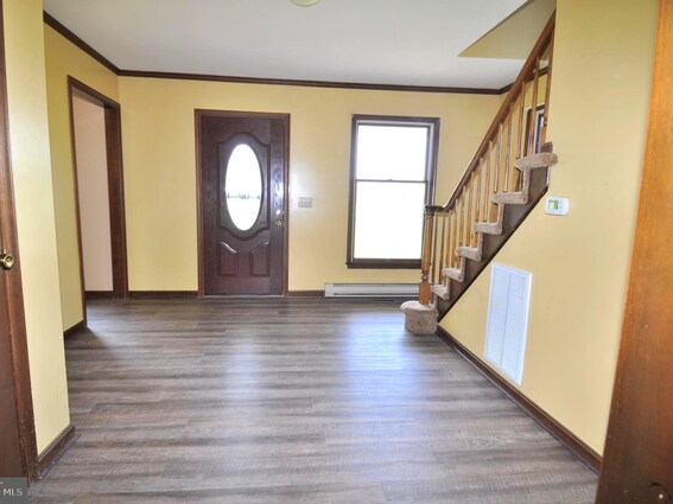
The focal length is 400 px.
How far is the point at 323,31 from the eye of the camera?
10.5 feet

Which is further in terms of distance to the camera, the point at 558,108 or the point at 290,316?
the point at 290,316

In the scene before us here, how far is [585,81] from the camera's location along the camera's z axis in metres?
2.05

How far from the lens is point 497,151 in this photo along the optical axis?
2760 millimetres

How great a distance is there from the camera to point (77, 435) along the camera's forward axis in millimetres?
2036

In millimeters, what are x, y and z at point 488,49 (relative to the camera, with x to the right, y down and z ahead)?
(1352, -1812, 3631)

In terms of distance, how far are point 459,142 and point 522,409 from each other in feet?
11.0

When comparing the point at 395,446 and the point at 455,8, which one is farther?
the point at 455,8

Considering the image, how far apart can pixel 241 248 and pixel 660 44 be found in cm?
432

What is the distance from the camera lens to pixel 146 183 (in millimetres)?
4525

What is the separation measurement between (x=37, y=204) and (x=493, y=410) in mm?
2626

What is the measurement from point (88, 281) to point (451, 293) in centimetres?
404

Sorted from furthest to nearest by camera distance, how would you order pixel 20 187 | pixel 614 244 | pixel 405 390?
pixel 405 390, pixel 614 244, pixel 20 187

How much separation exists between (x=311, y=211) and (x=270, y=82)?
5.03 feet

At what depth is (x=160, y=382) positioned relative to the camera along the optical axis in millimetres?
2637

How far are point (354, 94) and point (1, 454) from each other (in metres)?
4.37

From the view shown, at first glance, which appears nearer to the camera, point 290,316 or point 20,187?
point 20,187

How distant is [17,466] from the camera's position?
160 centimetres

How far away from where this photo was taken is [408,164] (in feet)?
16.1

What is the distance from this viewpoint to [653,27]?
1.68 m

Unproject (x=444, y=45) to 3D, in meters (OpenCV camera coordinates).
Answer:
(0.92, -1.77, 3.47)

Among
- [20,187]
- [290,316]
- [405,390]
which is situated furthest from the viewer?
[290,316]

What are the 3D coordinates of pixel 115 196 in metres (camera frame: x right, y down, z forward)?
(-2.47, -0.62, 4.42)
